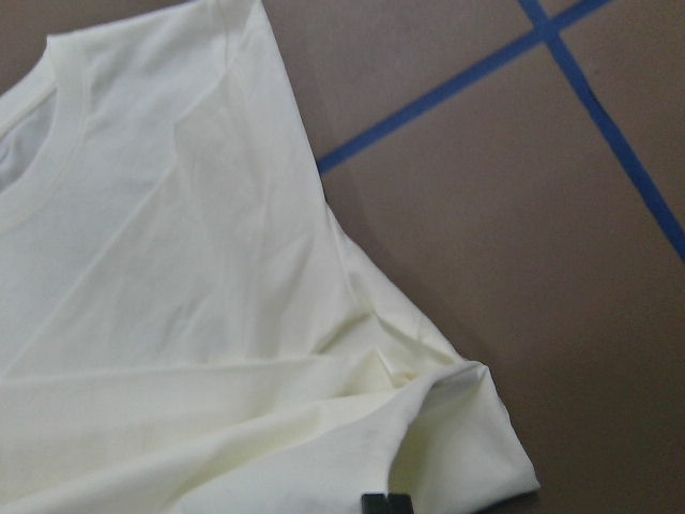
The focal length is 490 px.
The camera sees the spot at pixel (311, 135) at a depth of 0.323 meters.
The spot at pixel (233, 323) has a depth from the camera of 0.312 meters.
The vector from the spot at pixel (447, 195) to the spot at pixel (483, 56) has a length of 0.091 meters.
The depth of the spot at pixel (391, 109) is 0.316 meters.
The camera is separated from the spot at pixel (638, 244) by 0.288 meters.
